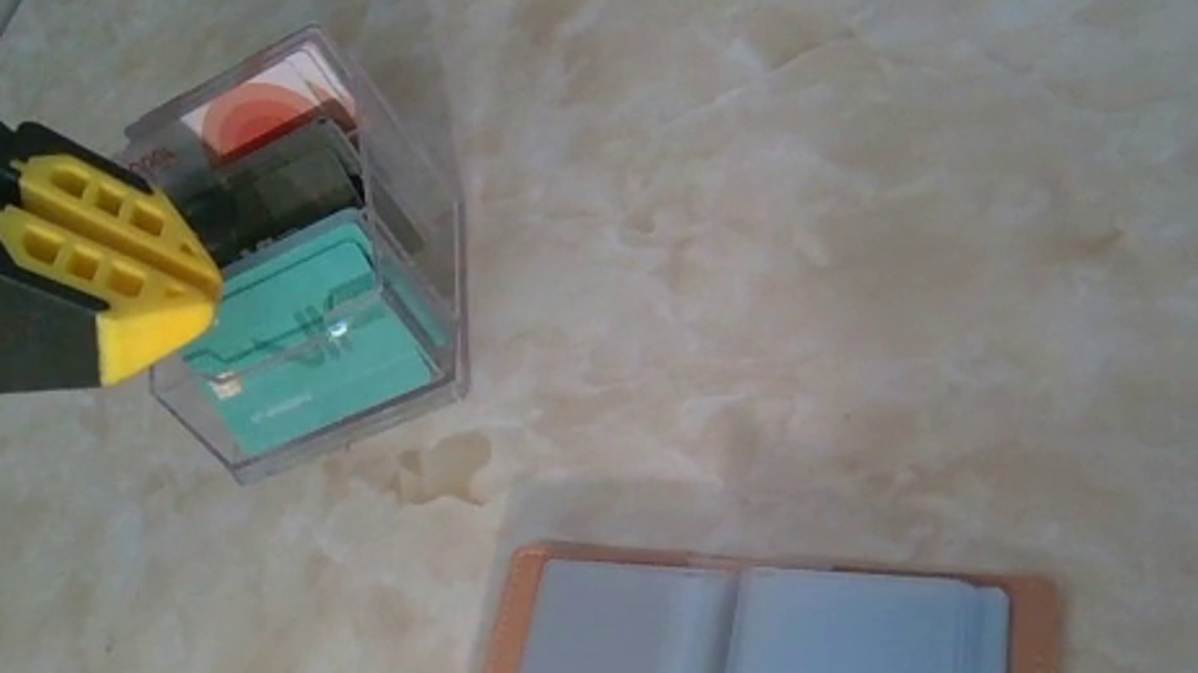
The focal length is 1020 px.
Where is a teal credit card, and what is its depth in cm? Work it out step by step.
Pixel: (311, 345)
Opposite edges: (264, 253), (354, 416)
Size in the image = √((354 − 264)² + (416 − 253)²) = 186 px
Real size ≈ 6.4 cm
Depth = focal length × real size / size in the image = 1020 × 6.4 / 186 = 35.1 cm
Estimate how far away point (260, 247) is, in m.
0.365
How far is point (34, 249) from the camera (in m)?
0.290
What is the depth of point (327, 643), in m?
0.339
